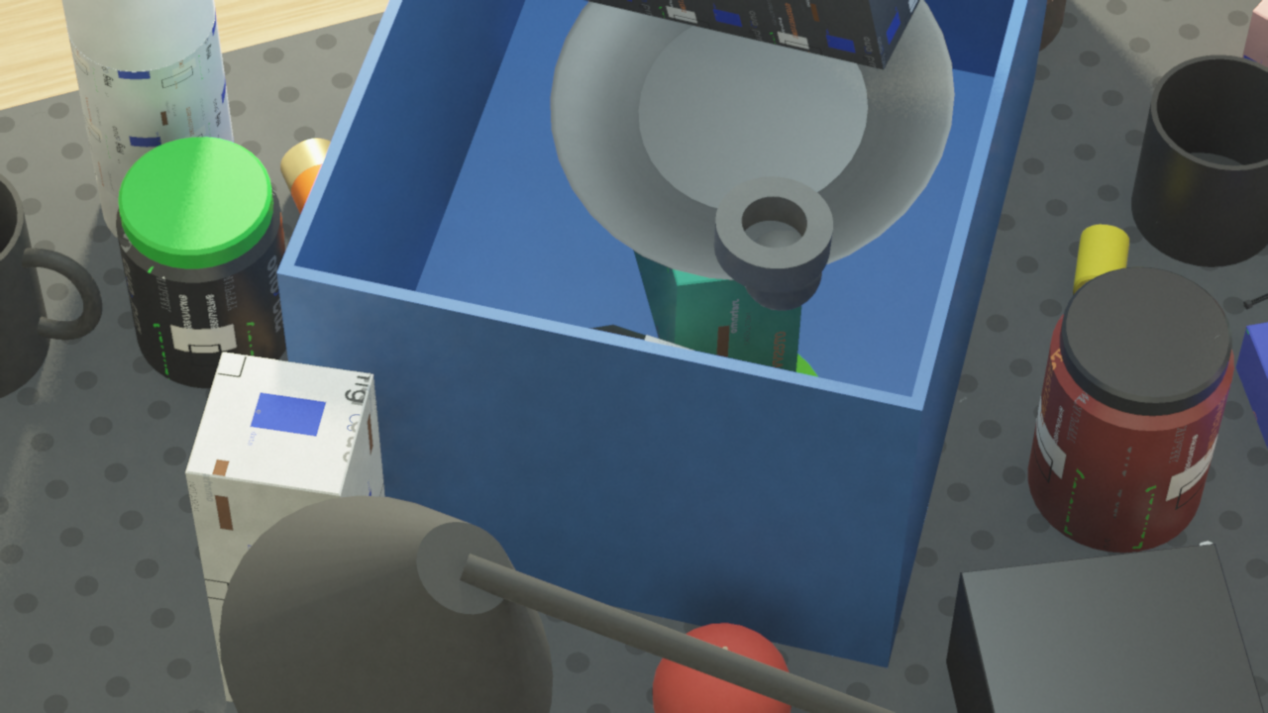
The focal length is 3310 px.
1. Is the spot at pixel <383, 1> or the jar at pixel <201, 257> the nearer one?
The jar at pixel <201, 257> is nearer.
2. I want to know how far the mug at pixel <27, 297> is from the camera.
It's about 170 cm away.
3. Along the viewing direction, how far away is the spot at pixel <979, 72>?
Somewhere near 187 cm.
4. Can you tell how far the spot at pixel <1142, 664> is from the camera?
The camera is 155 cm from the spot at pixel <1142, 664>.
